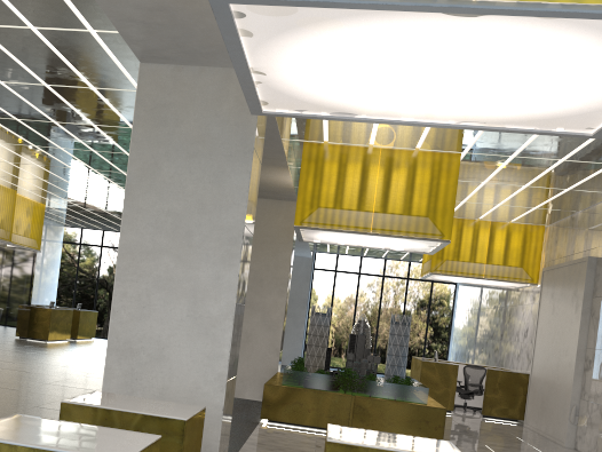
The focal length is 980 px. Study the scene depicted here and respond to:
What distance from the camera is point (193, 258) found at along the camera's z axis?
12.6 metres

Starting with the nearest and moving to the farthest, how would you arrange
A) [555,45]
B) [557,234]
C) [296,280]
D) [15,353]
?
[555,45], [557,234], [15,353], [296,280]

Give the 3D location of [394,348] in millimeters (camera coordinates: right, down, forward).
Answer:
(2052, 2811, 23083)

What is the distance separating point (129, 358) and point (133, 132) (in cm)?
298

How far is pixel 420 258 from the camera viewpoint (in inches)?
1922

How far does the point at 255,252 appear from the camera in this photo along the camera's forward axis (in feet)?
86.8

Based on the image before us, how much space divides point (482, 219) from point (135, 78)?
17.0 m

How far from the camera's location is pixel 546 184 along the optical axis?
2357cm

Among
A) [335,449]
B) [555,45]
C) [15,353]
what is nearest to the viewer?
[555,45]

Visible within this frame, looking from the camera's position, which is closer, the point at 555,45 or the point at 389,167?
the point at 555,45

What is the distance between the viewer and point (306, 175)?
20663 millimetres

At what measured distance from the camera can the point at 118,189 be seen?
32.4 metres

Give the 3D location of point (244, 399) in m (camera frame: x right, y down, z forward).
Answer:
(-1.48, 4.57, 25.74)

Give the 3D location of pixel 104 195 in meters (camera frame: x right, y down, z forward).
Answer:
(-6.94, -1.15, 34.54)

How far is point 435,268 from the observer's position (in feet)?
102

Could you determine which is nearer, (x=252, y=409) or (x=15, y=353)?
(x=252, y=409)

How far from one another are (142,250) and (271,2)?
698 centimetres

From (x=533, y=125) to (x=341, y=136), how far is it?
426 inches

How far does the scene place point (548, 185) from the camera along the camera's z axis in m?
23.7

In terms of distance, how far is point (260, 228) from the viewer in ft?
87.0

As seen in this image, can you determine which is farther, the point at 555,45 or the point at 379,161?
the point at 379,161

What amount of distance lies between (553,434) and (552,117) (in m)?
18.8

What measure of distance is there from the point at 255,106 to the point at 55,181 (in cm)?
2388
